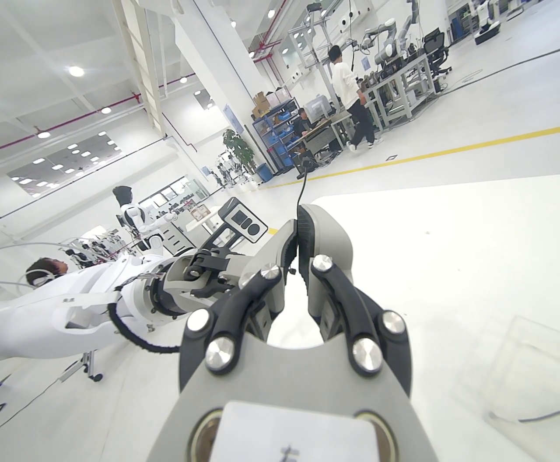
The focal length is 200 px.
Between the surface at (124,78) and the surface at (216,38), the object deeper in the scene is the surface at (124,78).
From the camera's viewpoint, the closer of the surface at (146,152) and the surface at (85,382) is the surface at (85,382).
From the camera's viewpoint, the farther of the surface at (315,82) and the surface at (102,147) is the surface at (102,147).
